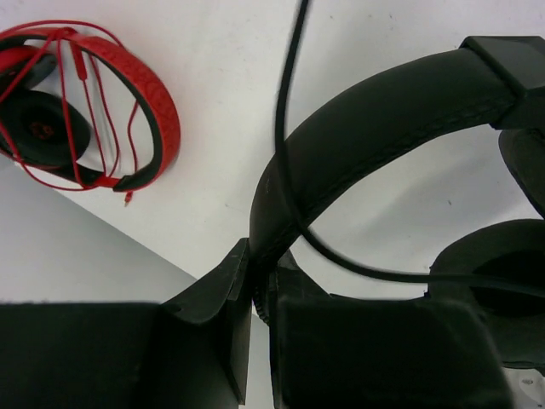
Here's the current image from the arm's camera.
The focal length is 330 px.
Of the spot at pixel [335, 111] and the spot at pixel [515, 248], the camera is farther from the spot at pixel [515, 248].
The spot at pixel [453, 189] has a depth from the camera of 11.6 in.
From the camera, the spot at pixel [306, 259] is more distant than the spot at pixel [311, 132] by 12.4 in.
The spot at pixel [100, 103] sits 14.5 in from the camera.
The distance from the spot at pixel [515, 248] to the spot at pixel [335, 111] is 5.2 in.
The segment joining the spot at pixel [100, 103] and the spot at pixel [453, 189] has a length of 14.8 in.
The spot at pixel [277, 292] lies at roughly 3.4 in from the camera.
